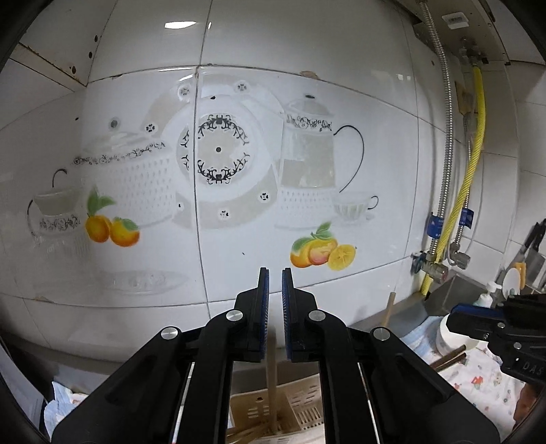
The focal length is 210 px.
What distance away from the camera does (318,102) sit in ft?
0.662

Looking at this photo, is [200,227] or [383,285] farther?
[383,285]

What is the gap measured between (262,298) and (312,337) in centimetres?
3.1

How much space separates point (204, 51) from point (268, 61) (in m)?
0.067

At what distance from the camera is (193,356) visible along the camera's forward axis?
0.212 ft

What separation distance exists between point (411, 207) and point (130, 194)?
1.285ft

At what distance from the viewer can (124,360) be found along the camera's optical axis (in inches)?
7.83

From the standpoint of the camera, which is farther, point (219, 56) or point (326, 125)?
point (326, 125)

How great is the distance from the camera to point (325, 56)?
0.616 ft

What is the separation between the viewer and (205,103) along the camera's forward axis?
16.6 cm

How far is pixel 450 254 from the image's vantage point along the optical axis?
364 mm

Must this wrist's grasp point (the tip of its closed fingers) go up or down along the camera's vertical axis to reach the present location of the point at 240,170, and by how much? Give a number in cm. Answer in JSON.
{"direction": "up", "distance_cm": 8.3}

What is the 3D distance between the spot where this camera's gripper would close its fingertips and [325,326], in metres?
0.061

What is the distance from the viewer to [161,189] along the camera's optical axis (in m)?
0.174

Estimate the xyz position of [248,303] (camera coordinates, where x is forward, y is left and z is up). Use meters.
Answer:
(0.092, 0.013, -0.038)

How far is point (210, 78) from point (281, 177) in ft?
0.410

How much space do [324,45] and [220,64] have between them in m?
0.129

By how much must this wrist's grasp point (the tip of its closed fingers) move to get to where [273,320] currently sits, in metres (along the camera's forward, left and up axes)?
(0.129, 0.002, -0.097)

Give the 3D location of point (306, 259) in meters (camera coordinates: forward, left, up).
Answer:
(0.250, -0.038, -0.047)

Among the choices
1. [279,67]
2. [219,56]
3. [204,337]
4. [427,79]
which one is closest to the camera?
[204,337]

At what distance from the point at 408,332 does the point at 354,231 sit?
389 mm

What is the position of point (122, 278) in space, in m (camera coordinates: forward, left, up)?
(0.178, 0.165, -0.062)

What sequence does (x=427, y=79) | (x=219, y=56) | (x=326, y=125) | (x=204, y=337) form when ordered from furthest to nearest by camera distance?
(x=427, y=79), (x=326, y=125), (x=219, y=56), (x=204, y=337)

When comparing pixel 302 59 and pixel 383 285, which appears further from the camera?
pixel 383 285

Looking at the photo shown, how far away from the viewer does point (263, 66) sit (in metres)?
0.172

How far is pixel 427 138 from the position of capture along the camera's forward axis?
0.919 ft

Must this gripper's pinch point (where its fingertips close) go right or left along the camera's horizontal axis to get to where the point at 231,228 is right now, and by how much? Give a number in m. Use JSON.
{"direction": "left", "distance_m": 0.044}
